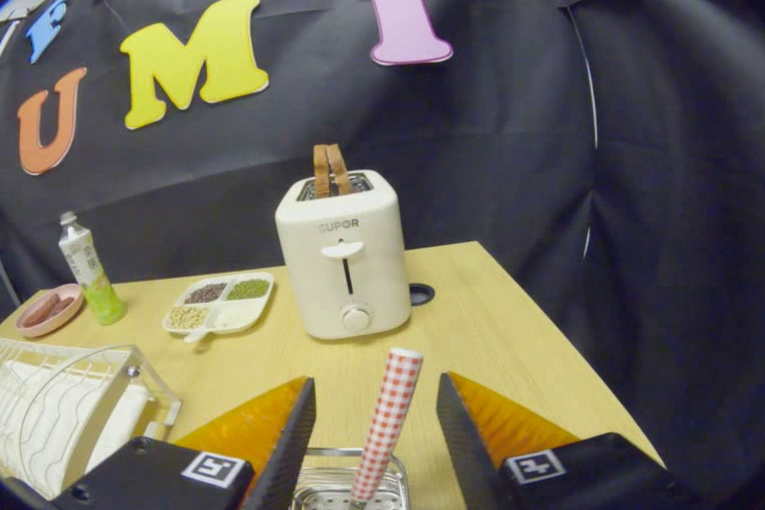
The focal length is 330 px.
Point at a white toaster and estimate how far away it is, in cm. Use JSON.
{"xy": [340, 229], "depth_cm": 27.8}
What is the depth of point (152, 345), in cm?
34.6
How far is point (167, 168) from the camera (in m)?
0.54
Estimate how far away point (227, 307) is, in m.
0.41
